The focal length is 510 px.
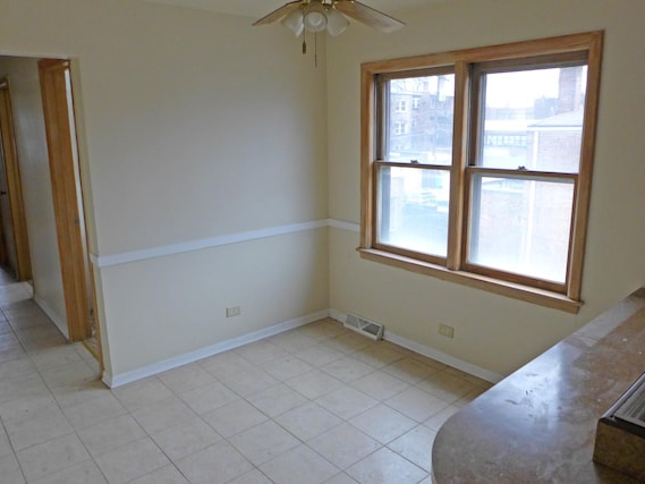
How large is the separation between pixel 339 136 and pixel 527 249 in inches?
73.5

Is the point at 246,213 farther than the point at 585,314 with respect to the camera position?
Yes

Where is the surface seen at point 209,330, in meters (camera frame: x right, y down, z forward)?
(-0.89, 0.70, 4.04)

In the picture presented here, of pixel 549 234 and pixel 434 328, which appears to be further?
pixel 434 328

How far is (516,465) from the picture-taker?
1415 mm

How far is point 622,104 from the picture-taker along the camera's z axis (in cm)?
266

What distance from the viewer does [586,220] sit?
2.89 meters

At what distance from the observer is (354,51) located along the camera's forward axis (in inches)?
161

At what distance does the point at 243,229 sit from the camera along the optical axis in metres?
4.10

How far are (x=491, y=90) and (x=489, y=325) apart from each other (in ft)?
5.17

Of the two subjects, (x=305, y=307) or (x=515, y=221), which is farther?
(x=305, y=307)

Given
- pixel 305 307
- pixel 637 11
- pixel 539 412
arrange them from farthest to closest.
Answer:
1. pixel 305 307
2. pixel 637 11
3. pixel 539 412

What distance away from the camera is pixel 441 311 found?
12.4 feet

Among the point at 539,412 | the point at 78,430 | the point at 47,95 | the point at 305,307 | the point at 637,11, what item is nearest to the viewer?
the point at 539,412

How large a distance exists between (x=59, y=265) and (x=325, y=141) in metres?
2.49

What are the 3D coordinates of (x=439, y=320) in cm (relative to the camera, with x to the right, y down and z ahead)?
(88, 59, 382)

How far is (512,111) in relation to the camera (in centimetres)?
324

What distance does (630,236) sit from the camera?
2.74 m

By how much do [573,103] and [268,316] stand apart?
9.23 feet

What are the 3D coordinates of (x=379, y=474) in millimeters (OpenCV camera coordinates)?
(294, 1205, 2646)

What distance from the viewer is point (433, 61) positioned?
11.5ft

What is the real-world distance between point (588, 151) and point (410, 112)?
143cm

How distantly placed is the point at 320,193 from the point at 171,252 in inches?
56.9
